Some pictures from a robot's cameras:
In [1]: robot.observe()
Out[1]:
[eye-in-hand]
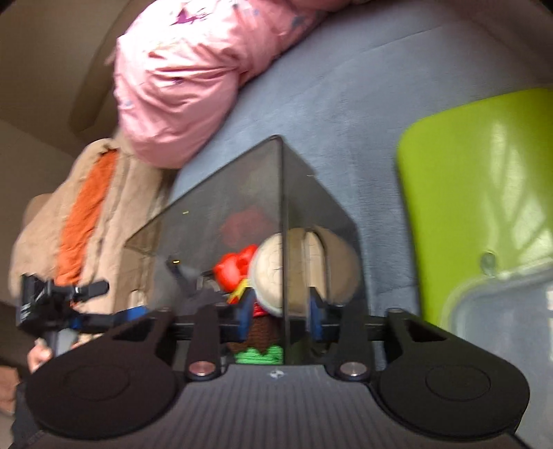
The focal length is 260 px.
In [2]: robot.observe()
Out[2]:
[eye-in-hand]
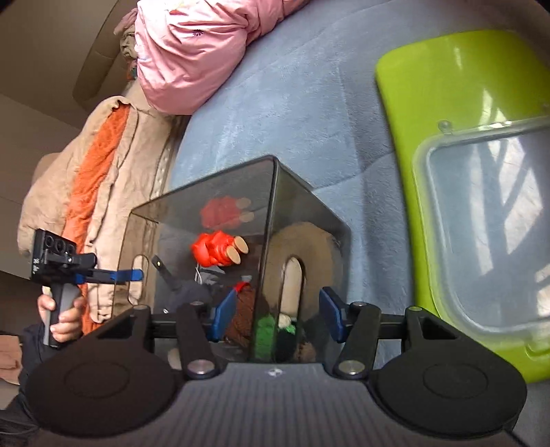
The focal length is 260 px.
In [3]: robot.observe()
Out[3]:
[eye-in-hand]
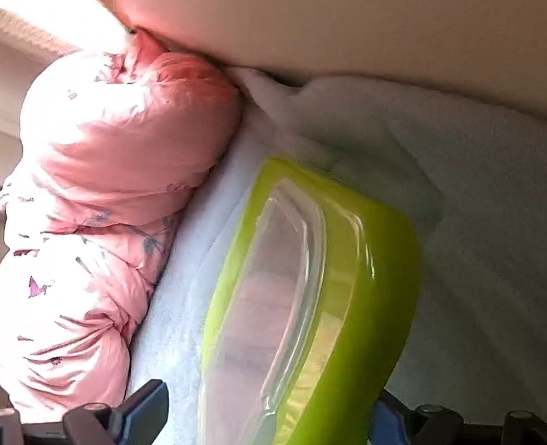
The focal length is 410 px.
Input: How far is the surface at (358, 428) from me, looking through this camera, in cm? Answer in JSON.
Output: {"answer_cm": 10.7}
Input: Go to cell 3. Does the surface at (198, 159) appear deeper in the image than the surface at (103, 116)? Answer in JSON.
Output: {"answer": true}
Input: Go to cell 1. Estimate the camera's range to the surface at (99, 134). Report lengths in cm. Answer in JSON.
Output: {"answer_cm": 199.6}
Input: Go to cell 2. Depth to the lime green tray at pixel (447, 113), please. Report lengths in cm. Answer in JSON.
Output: {"answer_cm": 19.5}
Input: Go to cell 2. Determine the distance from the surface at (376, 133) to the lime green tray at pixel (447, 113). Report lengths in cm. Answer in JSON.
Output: {"answer_cm": 9.0}
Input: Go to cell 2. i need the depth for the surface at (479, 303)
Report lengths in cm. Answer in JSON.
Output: {"answer_cm": 14.6}
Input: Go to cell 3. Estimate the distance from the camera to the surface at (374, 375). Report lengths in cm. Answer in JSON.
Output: {"answer_cm": 10.6}
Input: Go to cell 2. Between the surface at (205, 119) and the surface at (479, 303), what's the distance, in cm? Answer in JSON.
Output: {"answer_cm": 66.6}
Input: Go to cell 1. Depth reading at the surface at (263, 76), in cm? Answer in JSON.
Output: {"answer_cm": 54.2}
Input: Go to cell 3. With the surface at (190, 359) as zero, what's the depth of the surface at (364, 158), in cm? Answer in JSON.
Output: {"answer_cm": -19.2}
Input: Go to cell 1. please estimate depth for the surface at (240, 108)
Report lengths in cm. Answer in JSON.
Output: {"answer_cm": 54.8}
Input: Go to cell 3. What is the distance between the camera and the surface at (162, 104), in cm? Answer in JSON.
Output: {"answer_cm": 71.2}
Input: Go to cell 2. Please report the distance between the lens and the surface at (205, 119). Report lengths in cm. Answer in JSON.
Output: {"answer_cm": 59.5}
